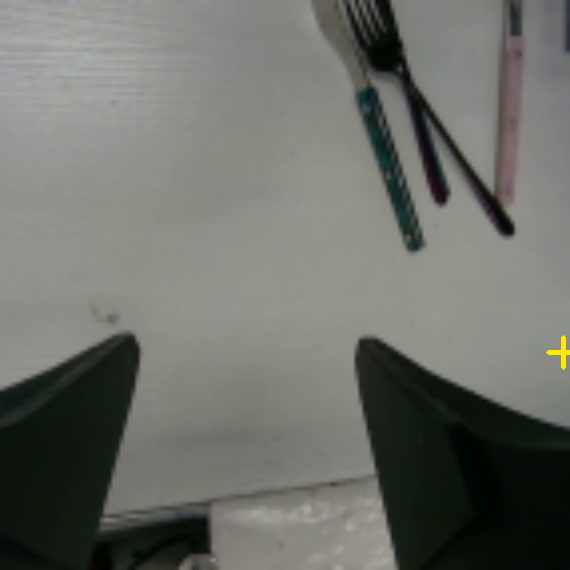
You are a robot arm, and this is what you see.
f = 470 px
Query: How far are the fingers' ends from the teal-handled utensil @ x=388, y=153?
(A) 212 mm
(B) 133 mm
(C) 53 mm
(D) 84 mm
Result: A
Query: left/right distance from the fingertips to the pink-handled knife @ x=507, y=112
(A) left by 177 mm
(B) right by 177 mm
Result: B
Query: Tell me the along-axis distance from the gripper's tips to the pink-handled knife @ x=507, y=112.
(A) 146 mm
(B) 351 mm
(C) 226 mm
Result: C
